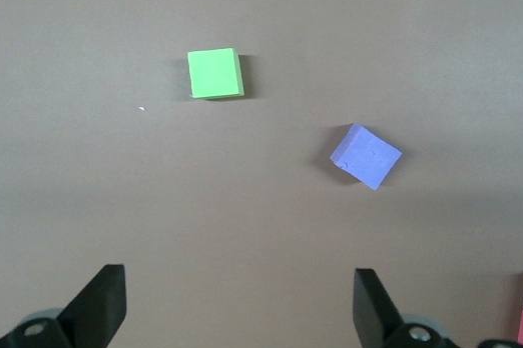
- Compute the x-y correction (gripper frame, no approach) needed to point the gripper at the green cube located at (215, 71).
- left: 0.052 m, up: 0.122 m
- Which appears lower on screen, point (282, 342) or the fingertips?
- point (282, 342)
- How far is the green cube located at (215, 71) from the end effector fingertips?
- approx. 0.367 m
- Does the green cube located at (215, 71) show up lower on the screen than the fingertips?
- no
